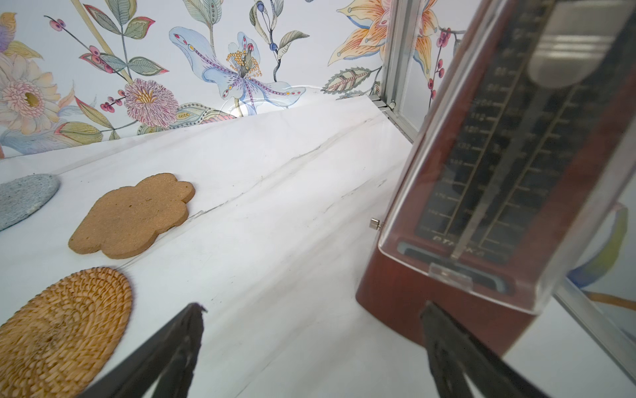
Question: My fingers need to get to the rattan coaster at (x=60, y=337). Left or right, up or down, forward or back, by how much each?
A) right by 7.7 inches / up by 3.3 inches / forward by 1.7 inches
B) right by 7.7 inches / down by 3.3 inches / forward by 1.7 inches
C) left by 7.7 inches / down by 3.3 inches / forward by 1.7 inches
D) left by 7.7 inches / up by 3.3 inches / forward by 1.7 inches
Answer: C

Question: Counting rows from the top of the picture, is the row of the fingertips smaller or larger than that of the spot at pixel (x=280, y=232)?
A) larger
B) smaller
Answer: A

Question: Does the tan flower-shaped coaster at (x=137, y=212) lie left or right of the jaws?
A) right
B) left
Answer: B

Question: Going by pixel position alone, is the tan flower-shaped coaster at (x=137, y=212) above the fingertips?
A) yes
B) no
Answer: A

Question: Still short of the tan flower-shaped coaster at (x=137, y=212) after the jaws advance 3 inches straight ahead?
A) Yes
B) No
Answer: A

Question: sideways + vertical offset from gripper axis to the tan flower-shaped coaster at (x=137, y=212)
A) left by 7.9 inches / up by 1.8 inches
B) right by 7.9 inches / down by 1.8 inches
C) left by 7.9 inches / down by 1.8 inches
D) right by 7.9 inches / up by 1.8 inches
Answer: C

